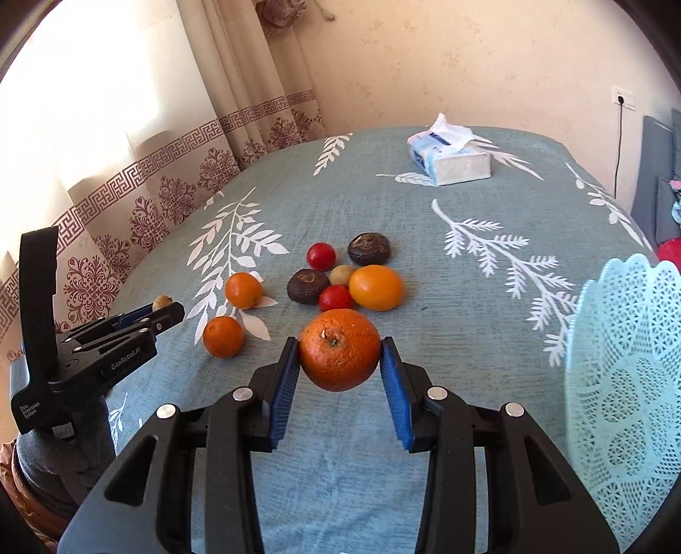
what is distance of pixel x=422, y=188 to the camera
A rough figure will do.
Estimated at 331 millimetres.

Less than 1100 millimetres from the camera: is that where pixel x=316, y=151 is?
Yes.

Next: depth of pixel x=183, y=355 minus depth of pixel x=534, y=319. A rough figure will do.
Pixel x=183, y=355 is farther by 66 millimetres.

